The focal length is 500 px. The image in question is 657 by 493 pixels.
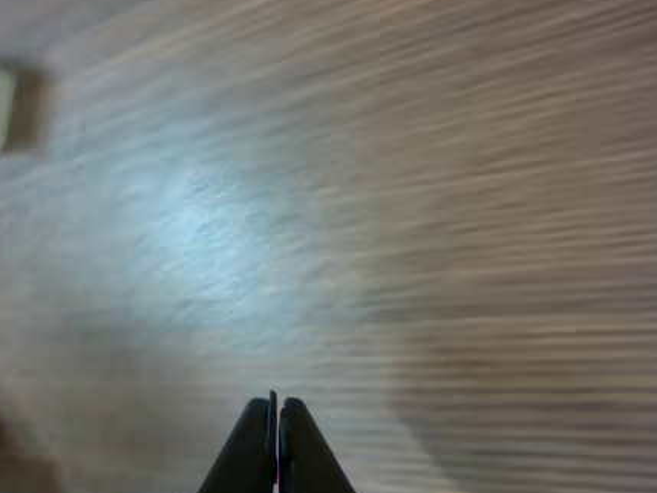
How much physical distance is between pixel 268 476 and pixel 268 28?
111 mm

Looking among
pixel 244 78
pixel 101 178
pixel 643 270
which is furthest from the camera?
pixel 101 178

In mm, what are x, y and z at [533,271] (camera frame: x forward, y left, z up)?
(108, -42, -5)

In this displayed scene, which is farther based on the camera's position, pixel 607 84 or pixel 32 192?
pixel 32 192

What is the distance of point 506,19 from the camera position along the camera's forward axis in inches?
4.32

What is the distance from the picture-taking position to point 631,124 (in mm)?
101

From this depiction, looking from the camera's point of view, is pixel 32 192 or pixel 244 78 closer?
pixel 244 78

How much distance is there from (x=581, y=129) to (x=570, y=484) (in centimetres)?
7.2

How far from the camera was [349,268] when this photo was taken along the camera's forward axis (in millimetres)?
123

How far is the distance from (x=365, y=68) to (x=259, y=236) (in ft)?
0.165

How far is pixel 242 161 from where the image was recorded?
0.134 metres

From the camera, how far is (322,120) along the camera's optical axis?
126mm

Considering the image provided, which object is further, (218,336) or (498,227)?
(218,336)

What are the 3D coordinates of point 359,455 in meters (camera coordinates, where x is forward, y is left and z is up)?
(0.123, -0.007, -0.051)

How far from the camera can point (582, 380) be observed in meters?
0.105

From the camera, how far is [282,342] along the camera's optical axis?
130 mm

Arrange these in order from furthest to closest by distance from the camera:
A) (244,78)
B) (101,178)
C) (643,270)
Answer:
(101,178)
(244,78)
(643,270)

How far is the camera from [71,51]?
160mm

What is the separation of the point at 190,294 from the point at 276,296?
0.028 meters

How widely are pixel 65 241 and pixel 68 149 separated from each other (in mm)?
31

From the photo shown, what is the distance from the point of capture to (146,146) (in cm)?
14.7

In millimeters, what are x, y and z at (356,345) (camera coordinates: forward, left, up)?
(123, -6, -24)

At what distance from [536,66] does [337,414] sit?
9.1cm
